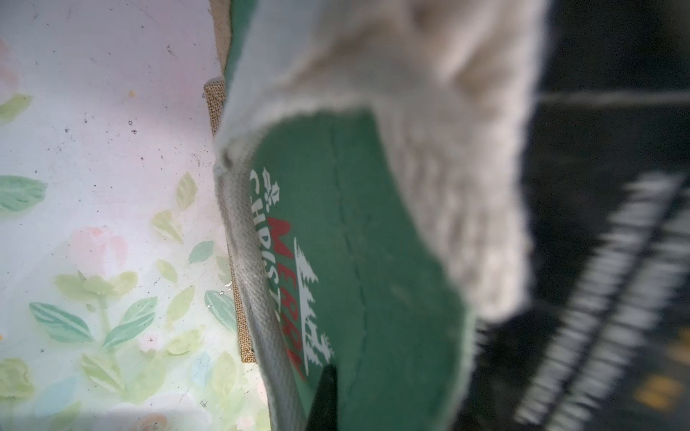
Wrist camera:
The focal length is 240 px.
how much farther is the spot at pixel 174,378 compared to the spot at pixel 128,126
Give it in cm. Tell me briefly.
Around 4.5 cm deeper.
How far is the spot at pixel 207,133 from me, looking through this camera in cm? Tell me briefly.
Somewhere near 21.3 cm.
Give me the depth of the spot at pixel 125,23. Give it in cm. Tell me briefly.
Around 18.2 cm.
